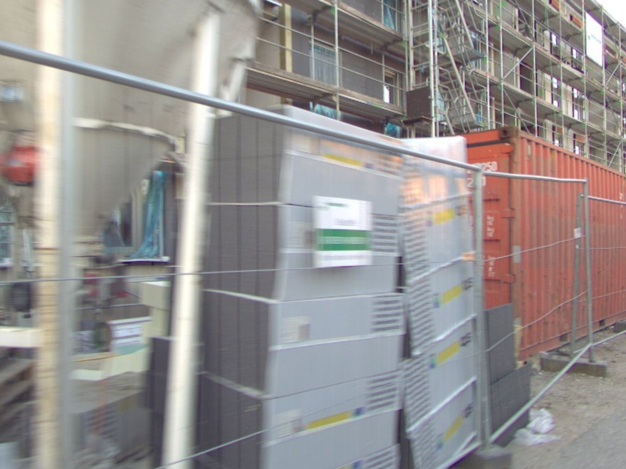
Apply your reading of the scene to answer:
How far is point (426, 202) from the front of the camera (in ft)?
11.1

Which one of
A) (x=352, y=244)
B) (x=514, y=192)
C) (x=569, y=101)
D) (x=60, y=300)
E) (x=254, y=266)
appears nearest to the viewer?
(x=254, y=266)

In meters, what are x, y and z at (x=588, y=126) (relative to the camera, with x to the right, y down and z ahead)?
(13.28, -5.10, 29.02)

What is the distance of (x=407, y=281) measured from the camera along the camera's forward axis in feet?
10.5

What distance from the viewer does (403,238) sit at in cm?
313

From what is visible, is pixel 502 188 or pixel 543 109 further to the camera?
pixel 543 109

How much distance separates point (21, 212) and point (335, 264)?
225cm

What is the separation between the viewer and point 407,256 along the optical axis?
3160 mm

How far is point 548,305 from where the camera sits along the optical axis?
719cm

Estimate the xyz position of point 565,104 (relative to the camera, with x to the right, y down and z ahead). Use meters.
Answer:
(11.86, -5.99, 28.11)

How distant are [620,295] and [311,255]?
9.26 metres

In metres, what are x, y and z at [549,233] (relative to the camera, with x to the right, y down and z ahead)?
(2.86, -0.02, 7.23)

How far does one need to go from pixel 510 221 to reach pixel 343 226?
4362 mm

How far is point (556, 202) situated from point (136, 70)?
6684 millimetres

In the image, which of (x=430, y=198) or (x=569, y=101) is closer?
(x=430, y=198)

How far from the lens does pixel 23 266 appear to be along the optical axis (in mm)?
8234

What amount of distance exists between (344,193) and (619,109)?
38.5 meters

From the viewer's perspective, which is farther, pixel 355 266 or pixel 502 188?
pixel 502 188

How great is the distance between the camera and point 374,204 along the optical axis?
9.37 ft

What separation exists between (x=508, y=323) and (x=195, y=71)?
5726 mm

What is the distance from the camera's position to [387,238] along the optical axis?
2.99 metres

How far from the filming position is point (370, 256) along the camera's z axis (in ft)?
8.97

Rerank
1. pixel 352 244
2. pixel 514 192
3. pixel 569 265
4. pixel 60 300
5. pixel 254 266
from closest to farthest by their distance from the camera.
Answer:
pixel 254 266 < pixel 352 244 < pixel 60 300 < pixel 514 192 < pixel 569 265
